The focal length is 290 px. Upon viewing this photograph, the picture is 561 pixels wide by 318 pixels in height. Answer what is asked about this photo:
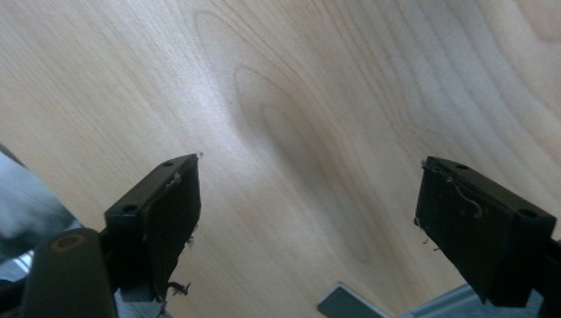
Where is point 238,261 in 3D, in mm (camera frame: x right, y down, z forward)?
(-24, 60, 168)

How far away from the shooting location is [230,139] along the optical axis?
5.74 inches

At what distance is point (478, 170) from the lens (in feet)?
0.479

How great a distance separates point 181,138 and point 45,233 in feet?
0.344

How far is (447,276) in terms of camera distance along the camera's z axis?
166mm

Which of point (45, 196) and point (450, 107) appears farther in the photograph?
point (45, 196)

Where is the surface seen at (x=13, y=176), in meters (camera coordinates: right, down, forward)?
(-0.146, 0.010, 0.157)

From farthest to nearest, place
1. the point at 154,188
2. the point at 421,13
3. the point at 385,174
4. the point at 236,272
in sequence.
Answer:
the point at 236,272, the point at 385,174, the point at 421,13, the point at 154,188

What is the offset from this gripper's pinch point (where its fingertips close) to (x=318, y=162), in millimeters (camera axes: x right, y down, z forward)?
(11, -5, 35)

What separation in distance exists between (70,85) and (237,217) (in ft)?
0.350

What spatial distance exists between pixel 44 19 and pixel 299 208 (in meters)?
0.152

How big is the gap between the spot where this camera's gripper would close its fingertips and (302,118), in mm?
39

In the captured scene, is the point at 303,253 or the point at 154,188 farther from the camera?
the point at 303,253

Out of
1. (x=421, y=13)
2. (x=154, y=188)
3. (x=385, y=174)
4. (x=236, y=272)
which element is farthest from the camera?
(x=236, y=272)

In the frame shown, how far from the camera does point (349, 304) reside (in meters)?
0.175

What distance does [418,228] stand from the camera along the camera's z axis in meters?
0.157

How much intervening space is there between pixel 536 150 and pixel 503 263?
0.369 ft

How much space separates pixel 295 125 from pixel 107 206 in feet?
0.373

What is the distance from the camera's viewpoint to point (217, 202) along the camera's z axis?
15.7 centimetres

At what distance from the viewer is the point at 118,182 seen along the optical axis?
155mm

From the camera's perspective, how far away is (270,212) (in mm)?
157

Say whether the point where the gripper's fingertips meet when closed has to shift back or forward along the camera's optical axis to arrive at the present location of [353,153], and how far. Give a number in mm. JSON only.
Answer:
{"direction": "forward", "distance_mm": 33}

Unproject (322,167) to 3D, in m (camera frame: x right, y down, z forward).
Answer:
(0.022, 0.005, 0.149)

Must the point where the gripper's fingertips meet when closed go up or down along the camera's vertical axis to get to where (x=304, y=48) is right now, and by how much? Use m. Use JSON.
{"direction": "up", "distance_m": 0.057}

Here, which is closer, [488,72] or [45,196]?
[488,72]

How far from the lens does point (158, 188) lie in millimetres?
73

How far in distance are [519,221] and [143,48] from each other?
15.1 cm
